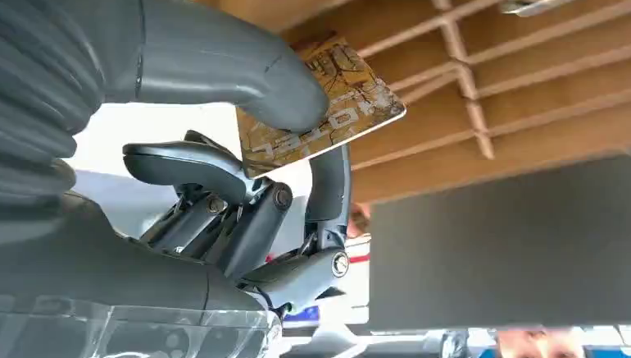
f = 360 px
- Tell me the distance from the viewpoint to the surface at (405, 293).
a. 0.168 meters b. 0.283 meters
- b
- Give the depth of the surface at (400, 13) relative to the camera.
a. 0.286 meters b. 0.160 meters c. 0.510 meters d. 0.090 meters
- b
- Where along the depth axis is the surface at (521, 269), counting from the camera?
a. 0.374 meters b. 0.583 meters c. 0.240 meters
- c
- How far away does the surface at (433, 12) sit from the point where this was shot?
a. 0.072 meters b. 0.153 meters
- b
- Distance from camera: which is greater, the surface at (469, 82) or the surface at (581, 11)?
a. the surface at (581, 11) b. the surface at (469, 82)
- b
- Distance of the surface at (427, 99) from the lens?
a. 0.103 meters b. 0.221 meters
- b
